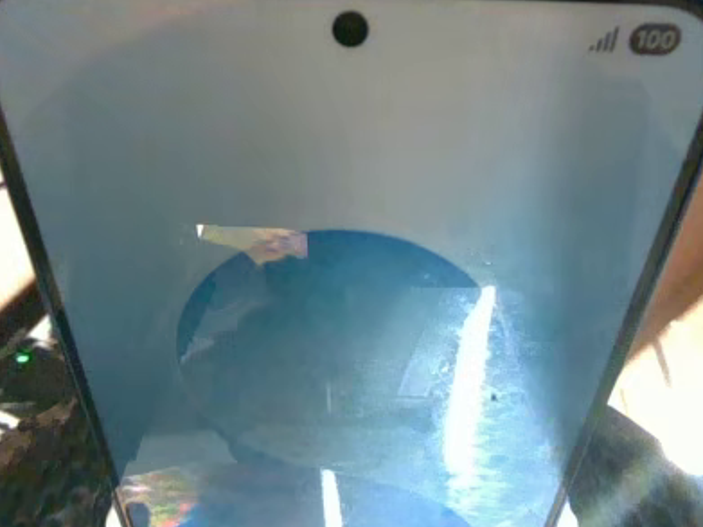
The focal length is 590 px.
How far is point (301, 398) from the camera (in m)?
0.084
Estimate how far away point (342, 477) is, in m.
0.093
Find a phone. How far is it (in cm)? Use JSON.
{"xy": [355, 159], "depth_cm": 6.6}
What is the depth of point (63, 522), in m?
0.080
